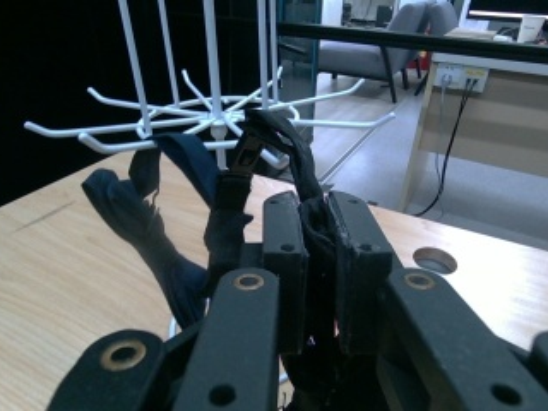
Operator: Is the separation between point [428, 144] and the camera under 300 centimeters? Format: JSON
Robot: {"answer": true}
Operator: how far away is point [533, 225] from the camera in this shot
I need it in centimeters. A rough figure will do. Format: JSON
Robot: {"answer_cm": 157}
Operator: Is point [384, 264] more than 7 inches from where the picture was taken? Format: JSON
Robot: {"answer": false}
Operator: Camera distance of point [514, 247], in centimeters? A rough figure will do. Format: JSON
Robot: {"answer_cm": 45}
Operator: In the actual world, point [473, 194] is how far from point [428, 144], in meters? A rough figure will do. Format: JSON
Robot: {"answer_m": 0.54}
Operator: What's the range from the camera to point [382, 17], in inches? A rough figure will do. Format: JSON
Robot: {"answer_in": 194}
